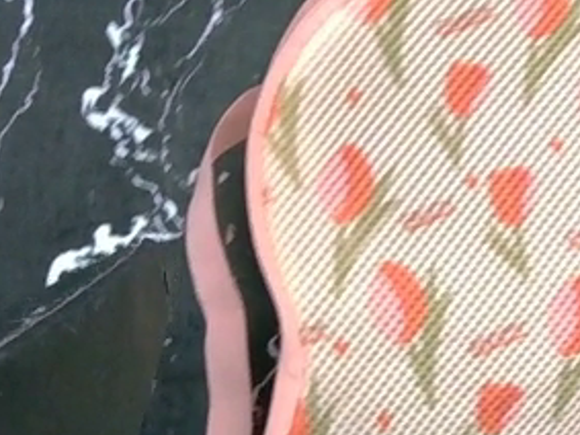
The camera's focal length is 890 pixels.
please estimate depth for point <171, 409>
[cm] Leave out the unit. 38
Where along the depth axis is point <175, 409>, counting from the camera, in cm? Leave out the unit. 38
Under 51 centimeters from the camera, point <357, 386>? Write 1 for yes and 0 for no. 1
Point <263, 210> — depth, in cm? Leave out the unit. 32
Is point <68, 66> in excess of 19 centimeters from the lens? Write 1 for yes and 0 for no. 1
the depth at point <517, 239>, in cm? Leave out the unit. 33
